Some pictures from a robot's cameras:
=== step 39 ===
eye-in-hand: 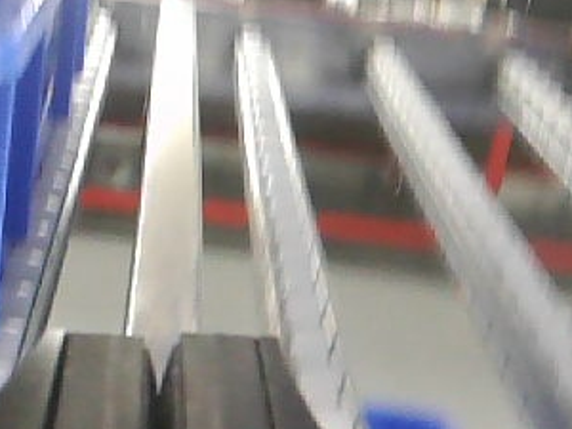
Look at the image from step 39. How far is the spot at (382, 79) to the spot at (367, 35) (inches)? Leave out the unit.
4.9

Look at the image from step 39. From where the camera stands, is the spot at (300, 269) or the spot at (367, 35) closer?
spot at (300, 269)

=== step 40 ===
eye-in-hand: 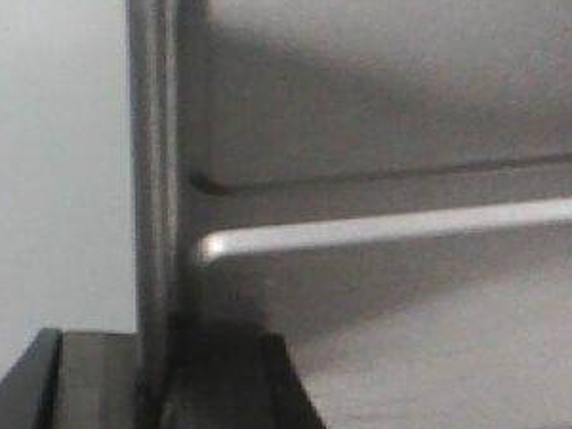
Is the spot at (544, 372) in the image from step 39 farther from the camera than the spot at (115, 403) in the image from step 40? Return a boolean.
true

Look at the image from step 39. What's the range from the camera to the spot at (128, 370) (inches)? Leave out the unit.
4.1

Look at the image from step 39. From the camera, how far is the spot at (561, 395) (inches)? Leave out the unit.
21.0

